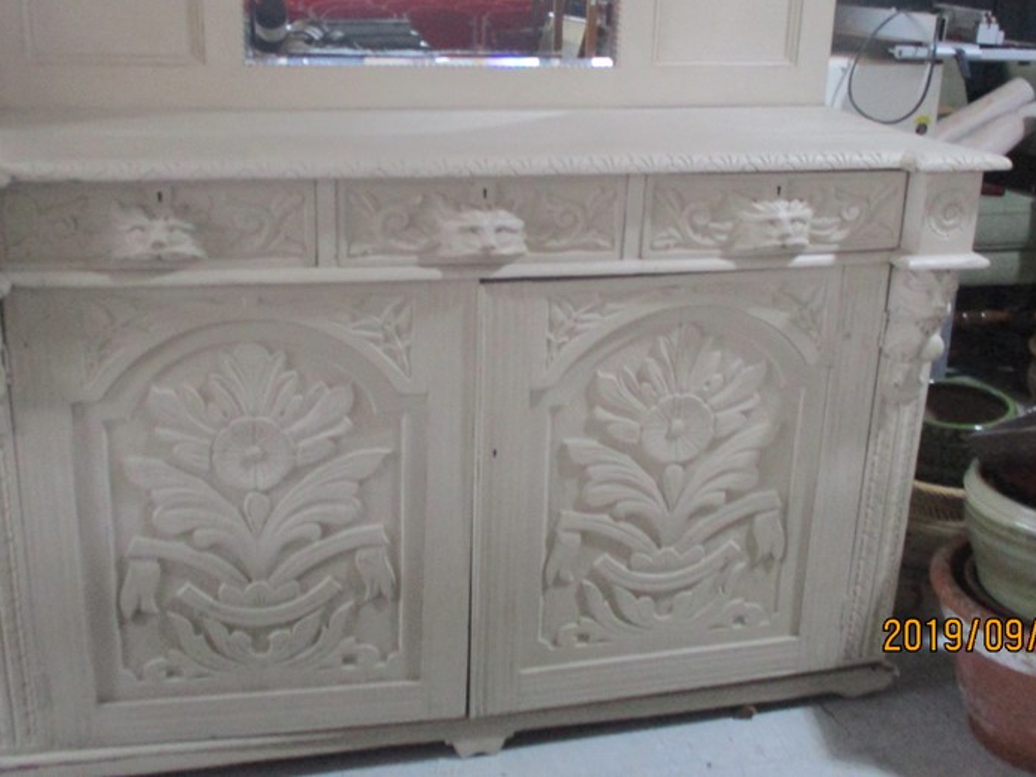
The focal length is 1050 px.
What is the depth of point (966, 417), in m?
1.99
